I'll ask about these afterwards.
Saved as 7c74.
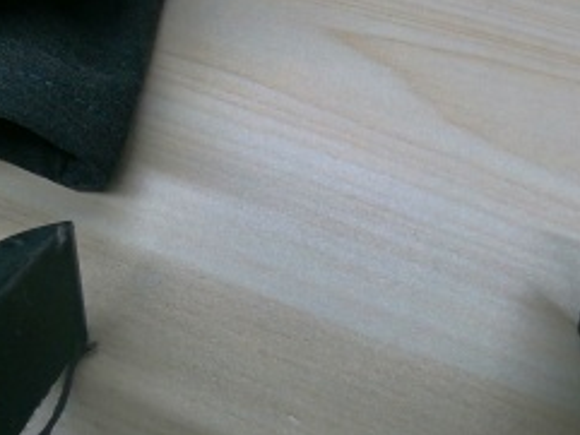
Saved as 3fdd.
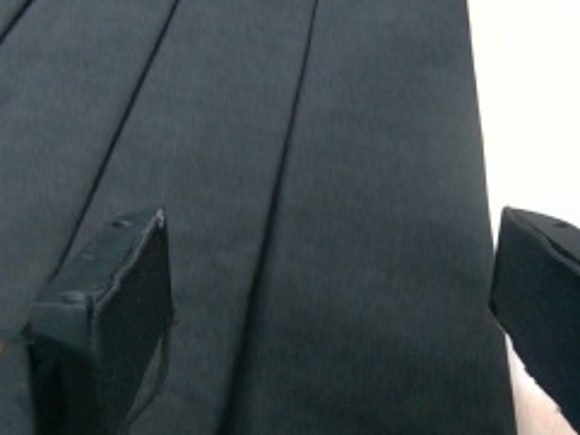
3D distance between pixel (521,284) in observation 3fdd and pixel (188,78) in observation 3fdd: 0.12 meters
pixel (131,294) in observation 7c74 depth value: 0.11 meters
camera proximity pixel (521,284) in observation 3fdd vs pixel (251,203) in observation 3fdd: Pixel (521,284) in observation 3fdd
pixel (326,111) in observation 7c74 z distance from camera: 0.12 meters
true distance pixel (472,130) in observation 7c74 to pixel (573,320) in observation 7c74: 0.05 meters
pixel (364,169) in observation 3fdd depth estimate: 0.15 meters
